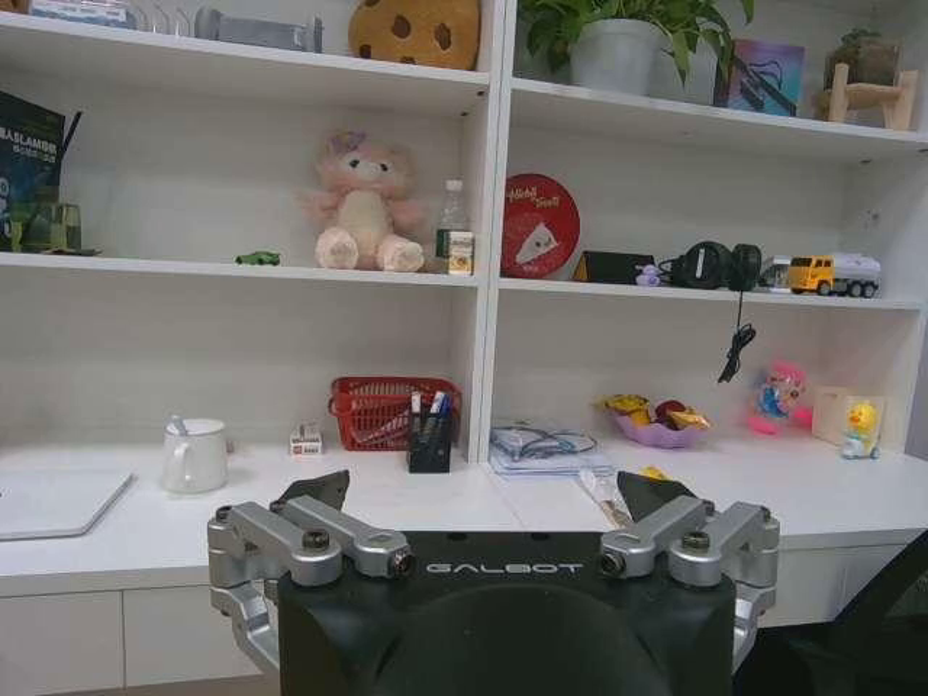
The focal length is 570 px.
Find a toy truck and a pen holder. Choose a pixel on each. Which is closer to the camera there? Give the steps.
Toy truck: pixel (838, 274), depth ≈ 124.6 cm
Pen holder: pixel (429, 448), depth ≈ 98.4 cm
Depths: 98.4 < 124.6
Answer: pen holder
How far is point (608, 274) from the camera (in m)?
1.204
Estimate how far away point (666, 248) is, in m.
1.333
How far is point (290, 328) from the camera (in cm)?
118.7
